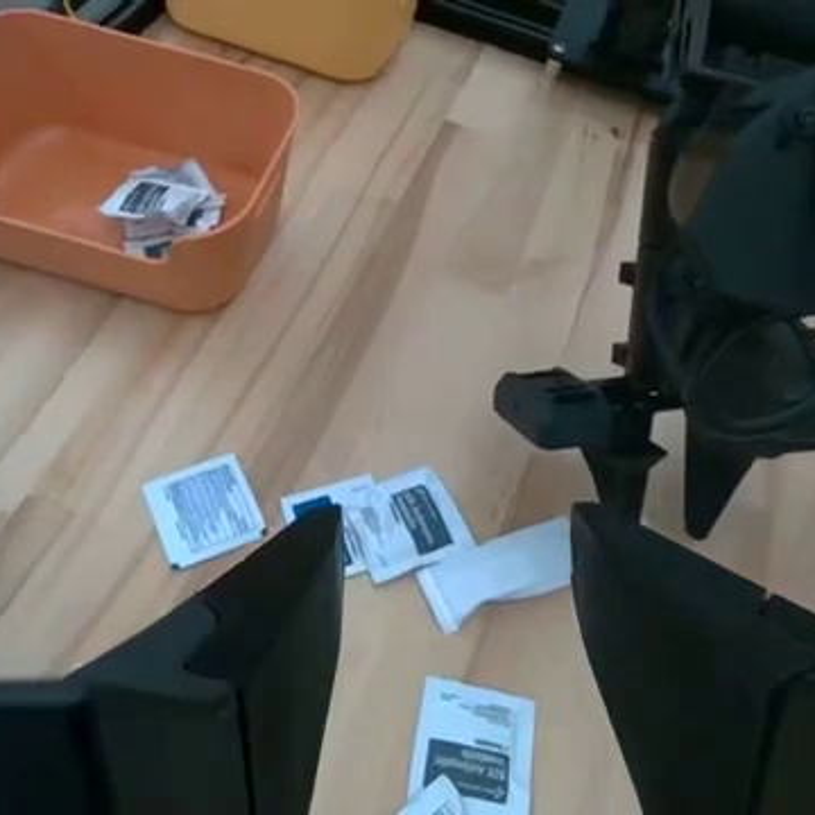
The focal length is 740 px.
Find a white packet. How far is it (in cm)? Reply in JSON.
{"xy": [512, 567], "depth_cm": 37.1}
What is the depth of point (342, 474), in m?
0.39
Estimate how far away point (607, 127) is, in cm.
58.2
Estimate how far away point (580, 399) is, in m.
0.32
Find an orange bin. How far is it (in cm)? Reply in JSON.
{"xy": [50, 103], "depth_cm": 46.9}
